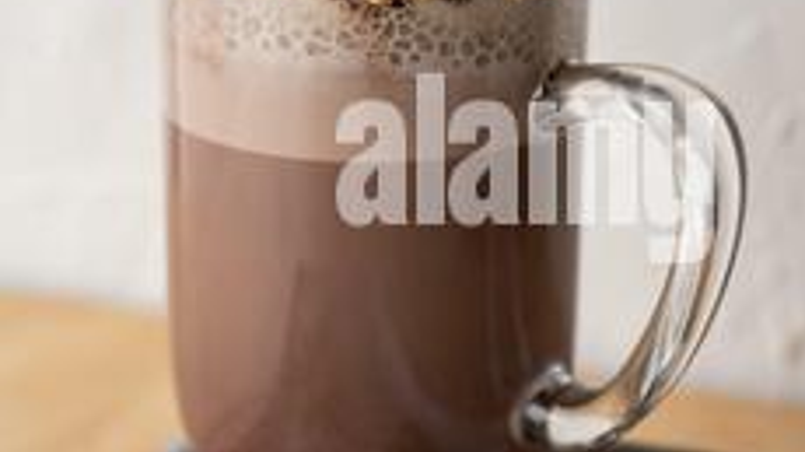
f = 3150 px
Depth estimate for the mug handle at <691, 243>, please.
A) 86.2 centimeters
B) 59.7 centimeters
B)
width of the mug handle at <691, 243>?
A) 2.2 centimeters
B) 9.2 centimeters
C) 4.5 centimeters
C)
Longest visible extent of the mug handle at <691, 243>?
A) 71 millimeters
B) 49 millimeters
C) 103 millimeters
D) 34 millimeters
A)
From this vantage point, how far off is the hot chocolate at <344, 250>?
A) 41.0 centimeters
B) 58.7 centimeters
B)
